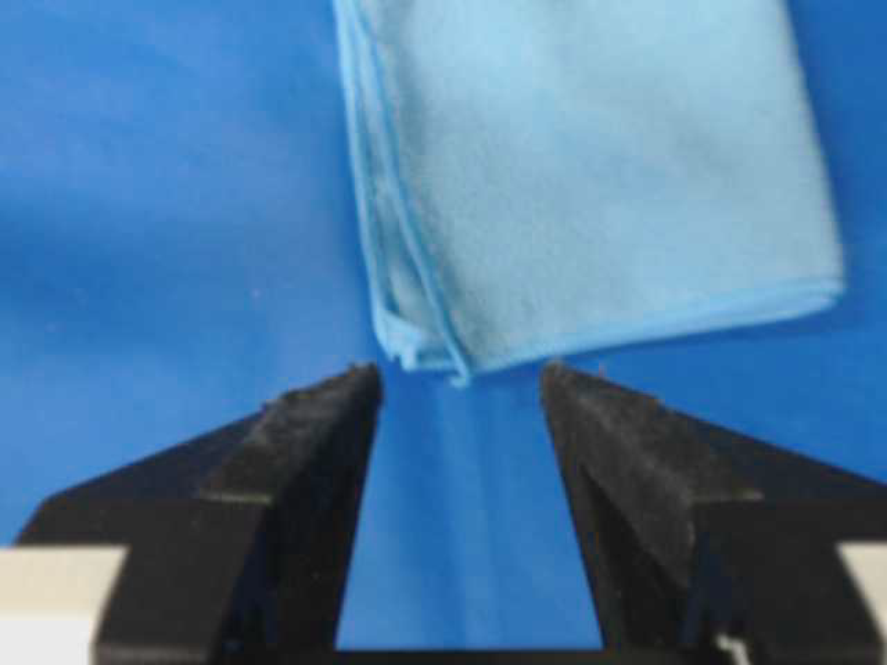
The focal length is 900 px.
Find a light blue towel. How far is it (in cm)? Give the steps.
Position in the image: (589, 173)
Edges: (356, 195), (814, 134)
Apparent size = √((814 - 356)² + (195 - 134)²) = 462 px
Actual size ≈ 14.8 cm
Depth = focal length · actual size / apparent size = 900 · 14.8 / 462 = 28.8 cm
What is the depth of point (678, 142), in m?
0.288
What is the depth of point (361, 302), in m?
0.298
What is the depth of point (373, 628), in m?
0.281
